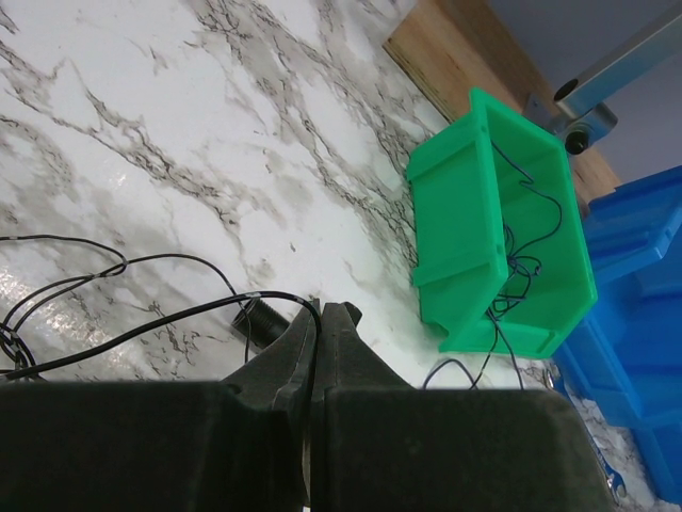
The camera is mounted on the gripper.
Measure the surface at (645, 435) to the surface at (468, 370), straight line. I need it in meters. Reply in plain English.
The straight-line distance between the surface at (645, 435) and the surface at (468, 370) is 0.25m.
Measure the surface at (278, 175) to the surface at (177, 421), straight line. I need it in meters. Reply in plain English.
The straight-line distance between the surface at (278, 175) and the surface at (177, 421) is 0.25m.
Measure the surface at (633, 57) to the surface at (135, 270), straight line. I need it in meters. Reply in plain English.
The straight-line distance between the surface at (633, 57) and the surface at (135, 270) is 0.46m.
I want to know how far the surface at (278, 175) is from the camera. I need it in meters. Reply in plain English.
The z-distance from the camera to the surface at (278, 175) is 0.27m.
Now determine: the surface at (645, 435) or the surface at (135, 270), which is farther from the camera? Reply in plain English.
Of the surface at (645, 435) and the surface at (135, 270), the one sitting further away is the surface at (645, 435).
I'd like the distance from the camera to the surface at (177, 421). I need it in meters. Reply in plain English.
The surface at (177, 421) has a depth from the camera of 0.03m.
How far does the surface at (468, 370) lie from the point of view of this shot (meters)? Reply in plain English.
The camera is separated from the surface at (468, 370) by 0.32m.
